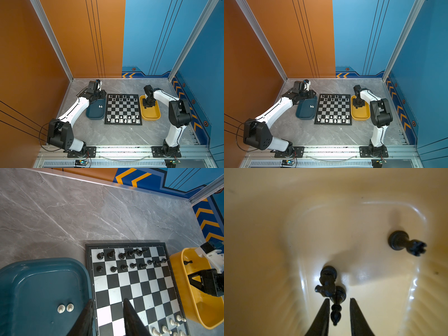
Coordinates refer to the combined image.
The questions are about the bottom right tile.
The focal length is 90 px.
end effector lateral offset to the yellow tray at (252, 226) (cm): left: 5
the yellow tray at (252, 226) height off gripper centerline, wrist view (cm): up: 7
